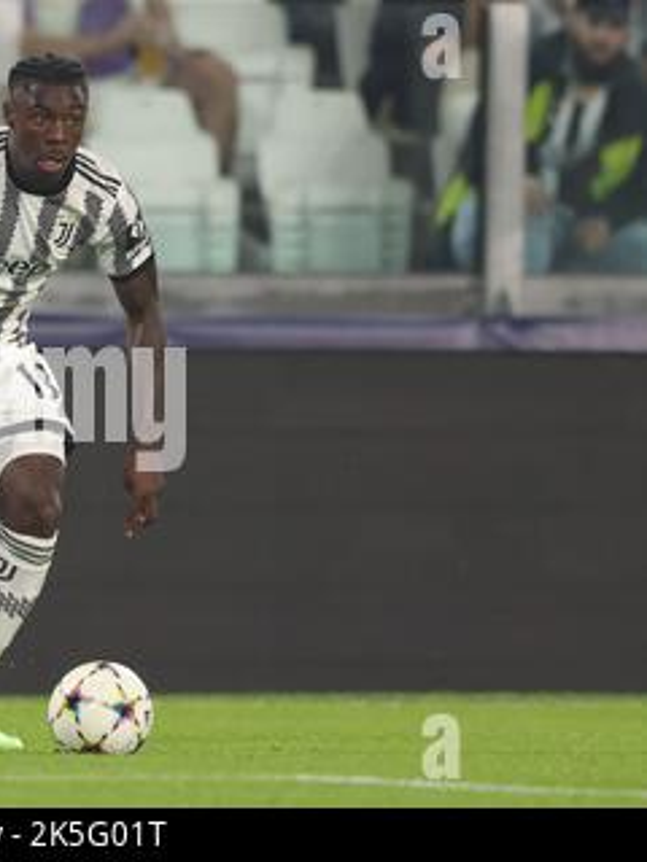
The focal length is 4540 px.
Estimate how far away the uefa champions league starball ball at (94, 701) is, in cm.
1305.5
